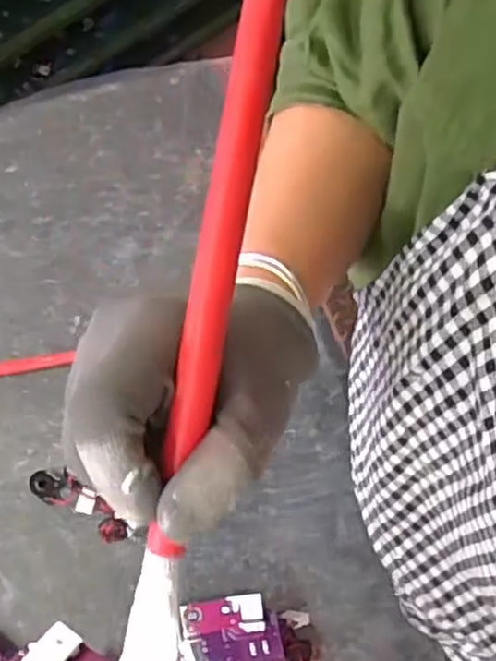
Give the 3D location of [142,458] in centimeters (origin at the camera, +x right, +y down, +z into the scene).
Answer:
(-3.3, 4.0, 21.5)

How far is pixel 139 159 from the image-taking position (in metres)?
0.693

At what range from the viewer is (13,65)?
115.2 centimetres

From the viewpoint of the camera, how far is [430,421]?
1.016ft

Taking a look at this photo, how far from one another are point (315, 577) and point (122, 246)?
346mm

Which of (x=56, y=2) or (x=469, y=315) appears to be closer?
(x=469, y=315)

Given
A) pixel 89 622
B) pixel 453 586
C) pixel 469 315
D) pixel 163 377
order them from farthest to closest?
pixel 89 622 > pixel 453 586 > pixel 469 315 > pixel 163 377

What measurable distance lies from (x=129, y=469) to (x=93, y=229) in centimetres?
48.8

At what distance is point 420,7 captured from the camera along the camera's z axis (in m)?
0.293

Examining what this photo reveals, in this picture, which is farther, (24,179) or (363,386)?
(24,179)

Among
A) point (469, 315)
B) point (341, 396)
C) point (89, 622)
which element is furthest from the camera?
point (341, 396)

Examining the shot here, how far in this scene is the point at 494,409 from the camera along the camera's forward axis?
26.4cm

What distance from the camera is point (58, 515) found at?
1.902ft

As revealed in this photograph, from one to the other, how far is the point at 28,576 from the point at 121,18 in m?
0.964

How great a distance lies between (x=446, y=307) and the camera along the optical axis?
28.1 centimetres

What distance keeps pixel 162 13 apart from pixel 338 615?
41.01 inches

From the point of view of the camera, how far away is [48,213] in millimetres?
672

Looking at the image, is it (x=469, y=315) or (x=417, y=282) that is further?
(x=417, y=282)

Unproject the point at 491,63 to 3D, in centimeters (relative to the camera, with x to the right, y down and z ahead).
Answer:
(8.0, -8.6, 24.7)

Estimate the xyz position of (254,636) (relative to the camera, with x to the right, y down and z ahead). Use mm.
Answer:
(5, 238, 523)

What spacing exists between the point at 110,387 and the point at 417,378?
5.75 inches

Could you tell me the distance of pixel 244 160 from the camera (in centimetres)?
22.5

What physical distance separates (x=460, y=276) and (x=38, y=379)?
0.438 meters
